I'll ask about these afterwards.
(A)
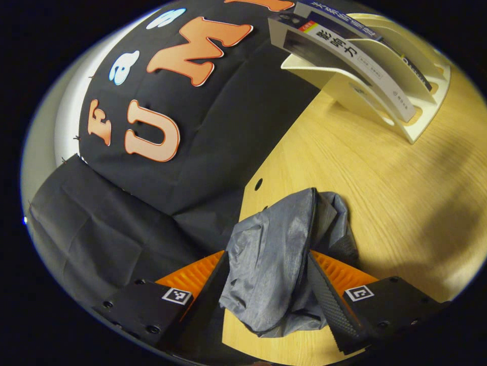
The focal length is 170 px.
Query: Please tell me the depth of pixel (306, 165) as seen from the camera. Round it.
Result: 38 cm
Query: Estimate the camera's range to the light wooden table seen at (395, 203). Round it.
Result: 13 cm
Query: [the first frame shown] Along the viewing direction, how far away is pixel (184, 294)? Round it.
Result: 6 cm
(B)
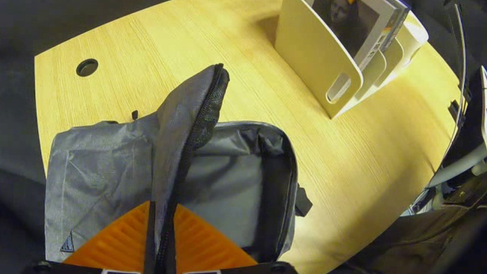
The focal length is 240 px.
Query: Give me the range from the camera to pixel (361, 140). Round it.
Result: 47 cm
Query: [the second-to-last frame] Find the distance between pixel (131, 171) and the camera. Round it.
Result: 82 cm
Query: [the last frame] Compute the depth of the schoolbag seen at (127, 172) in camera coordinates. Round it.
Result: 32 cm
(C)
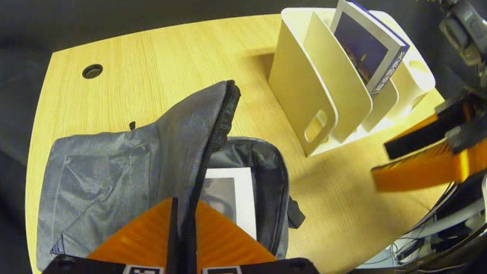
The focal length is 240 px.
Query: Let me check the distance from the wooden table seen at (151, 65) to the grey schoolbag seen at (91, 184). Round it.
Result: 36 cm
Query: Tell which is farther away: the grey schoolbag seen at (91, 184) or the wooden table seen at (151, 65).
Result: the wooden table
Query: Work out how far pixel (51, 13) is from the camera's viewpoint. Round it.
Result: 37 cm
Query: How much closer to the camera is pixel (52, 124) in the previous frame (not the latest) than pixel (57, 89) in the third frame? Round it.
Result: 6 cm
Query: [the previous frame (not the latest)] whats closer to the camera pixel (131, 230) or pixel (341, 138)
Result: pixel (131, 230)
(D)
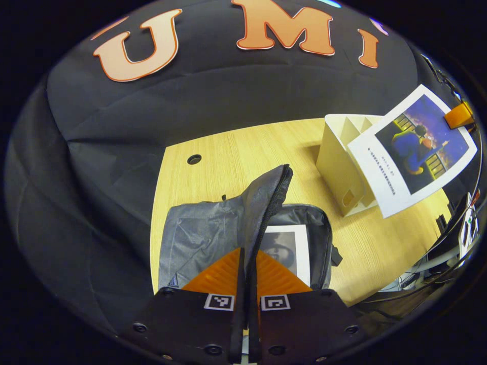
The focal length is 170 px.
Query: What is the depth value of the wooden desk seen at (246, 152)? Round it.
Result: 58 cm
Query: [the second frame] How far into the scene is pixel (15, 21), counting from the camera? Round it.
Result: 29 cm
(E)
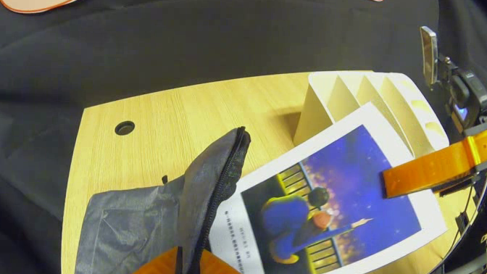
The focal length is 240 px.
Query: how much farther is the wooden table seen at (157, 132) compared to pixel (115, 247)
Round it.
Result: 27 cm
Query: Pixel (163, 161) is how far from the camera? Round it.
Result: 49 cm
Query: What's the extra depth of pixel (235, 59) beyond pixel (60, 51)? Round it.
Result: 24 cm
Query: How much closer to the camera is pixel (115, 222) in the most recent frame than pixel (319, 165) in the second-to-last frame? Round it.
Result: 16 cm
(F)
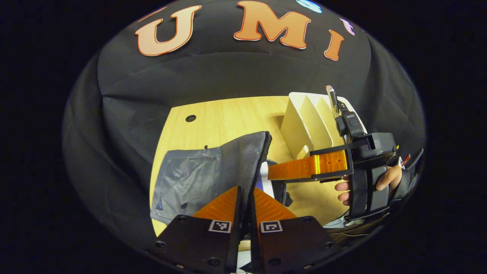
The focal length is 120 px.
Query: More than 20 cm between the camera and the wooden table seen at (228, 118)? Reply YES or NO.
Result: YES
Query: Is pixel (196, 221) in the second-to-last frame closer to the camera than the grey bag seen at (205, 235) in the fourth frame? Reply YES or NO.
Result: YES
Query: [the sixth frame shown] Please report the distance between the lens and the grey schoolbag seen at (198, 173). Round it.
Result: 34 cm
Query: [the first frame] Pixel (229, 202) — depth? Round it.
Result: 91 cm
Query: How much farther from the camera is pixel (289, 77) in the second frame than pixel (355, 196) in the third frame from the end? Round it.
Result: 19 cm
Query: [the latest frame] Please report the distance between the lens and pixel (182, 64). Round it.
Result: 41 cm
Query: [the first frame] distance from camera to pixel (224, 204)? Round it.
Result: 93 cm
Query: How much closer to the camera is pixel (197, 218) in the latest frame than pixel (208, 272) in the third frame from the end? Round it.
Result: 3 cm
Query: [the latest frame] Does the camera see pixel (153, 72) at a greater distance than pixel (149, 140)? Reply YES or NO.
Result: NO
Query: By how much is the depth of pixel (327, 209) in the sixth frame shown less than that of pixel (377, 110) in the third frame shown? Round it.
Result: 16 cm
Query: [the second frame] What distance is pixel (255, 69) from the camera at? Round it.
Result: 49 cm
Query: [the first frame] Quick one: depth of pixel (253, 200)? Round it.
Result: 61 cm
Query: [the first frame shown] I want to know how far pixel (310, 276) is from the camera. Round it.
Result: 11 cm
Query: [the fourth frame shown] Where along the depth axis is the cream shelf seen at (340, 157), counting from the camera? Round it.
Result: 34 cm
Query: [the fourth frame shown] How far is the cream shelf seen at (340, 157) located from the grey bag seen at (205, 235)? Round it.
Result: 38 cm
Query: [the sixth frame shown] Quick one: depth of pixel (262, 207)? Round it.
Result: 9 cm
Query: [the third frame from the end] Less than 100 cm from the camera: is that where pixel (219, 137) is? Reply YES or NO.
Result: YES
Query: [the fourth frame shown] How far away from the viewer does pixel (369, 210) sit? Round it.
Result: 37 cm
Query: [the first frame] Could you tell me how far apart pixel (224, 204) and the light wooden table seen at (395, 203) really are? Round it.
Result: 86 cm
